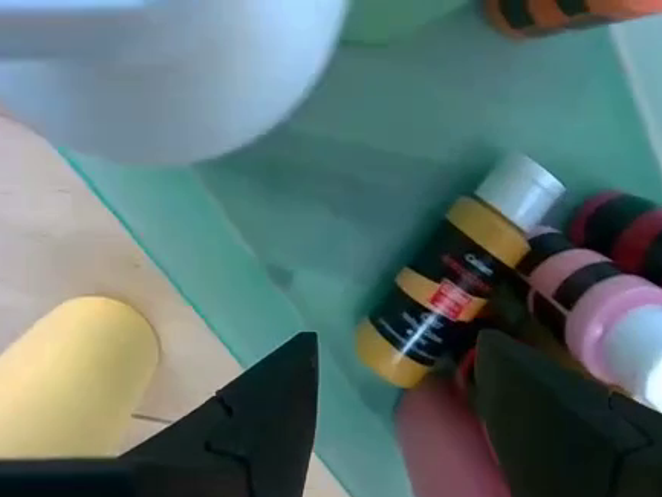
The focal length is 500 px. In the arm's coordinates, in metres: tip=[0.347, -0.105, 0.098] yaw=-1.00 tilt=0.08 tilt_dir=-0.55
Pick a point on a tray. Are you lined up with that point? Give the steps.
Tray: pixel (332, 199)
Spot straight below the gripper: (369, 236)
Gap right in the image ≈ -0.014 m
Gap up in the image ≈ 0.016 m
Image right, in the arm's axes = (cos(yaw), sin(yaw)) = (cos(-1.00), sin(-1.00)) = (0.540, -0.841)
Image up, in the arm's axes = (-sin(yaw), cos(yaw)) = (0.841, 0.540)
Move = gap right * image right + gap up * image up = -0.014 * (0.540, -0.841) + 0.016 * (0.841, 0.540) = (0.006, 0.020) m
New position = tip + move = (0.347, -0.105) + (0.006, 0.020) = (0.353, -0.085) m
Length of the move = sqrt(0.006^2 + 0.020^2) = 0.021 m
Lined up (within 0.02 m)? 0.021 >= 0.02, so no
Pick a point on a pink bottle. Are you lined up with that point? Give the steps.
Pink bottle: pixel (626, 331)
Spot straight below the gripper: (369, 236)
Gap right in the image ≈ 0.064 m
Gap up in the image ≈ -0.007 m
Image right, in the arm's axes = (cos(yaw), sin(yaw)) = (cos(-1.00), sin(-1.00)) = (0.540, -0.841)
Image up, in the arm's axes = (-sin(yaw), cos(yaw)) = (0.841, 0.540)
Move = gap right * image right + gap up * image up = 0.064 * (0.540, -0.841) + (-0.007) * (0.841, 0.540) = (0.029, -0.058) m
New position = tip + move = (0.347, -0.105) + (0.029, -0.058) = (0.376, -0.163) m
Length of the move = sqrt(0.029^2 + (-0.058)^2) = 0.065 m
Lined up (within 0.02 m)? 0.065 >= 0.02, so no
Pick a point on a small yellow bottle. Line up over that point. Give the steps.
Small yellow bottle: pixel (448, 291)
Spot straight below the gripper: (369, 236)
Gap right in the image ≈ 0.027 m
Gap up in the image ≈ -0.013 m
Image right, in the arm's axes = (cos(yaw), sin(yaw)) = (cos(-1.00), sin(-1.00)) = (0.540, -0.841)
Image up, in the arm's axes = (-sin(yaw), cos(yaw)) = (0.841, 0.540)
Move = gap right * image right + gap up * image up = 0.027 * (0.540, -0.841) + (-0.013) * (0.841, 0.540) = (0.004, -0.030) m
New position = tip + move = (0.347, -0.105) + (0.004, -0.030) = (0.351, -0.135) m
Length of the move = sqrt(0.004^2 + (-0.030)^2) = 0.030 m
Lined up before the move (within 0.02 m)? 0.030 >= 0.02, so no
